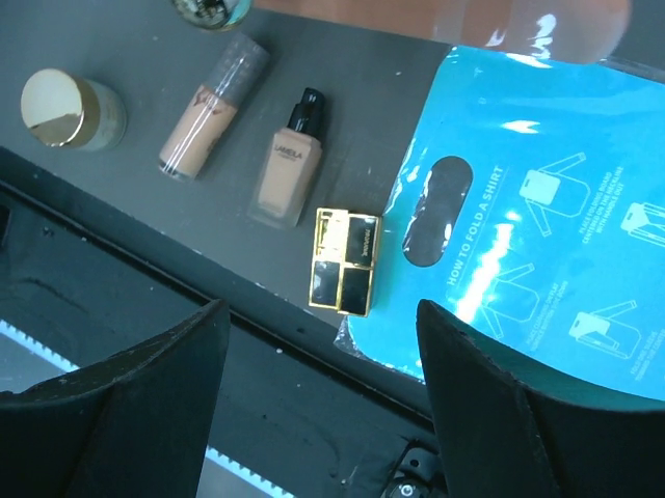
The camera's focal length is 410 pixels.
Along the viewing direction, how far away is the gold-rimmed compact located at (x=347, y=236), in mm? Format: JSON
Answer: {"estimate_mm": 294}
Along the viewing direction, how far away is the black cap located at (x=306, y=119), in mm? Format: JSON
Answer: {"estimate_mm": 286}
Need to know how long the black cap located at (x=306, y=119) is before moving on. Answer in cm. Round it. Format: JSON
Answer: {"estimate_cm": 3}
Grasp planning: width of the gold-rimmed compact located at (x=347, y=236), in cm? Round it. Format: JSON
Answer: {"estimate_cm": 4}
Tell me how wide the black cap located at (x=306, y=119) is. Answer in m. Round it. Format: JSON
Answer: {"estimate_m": 0.02}
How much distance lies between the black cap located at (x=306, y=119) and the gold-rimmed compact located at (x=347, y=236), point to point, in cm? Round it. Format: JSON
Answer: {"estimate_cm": 9}
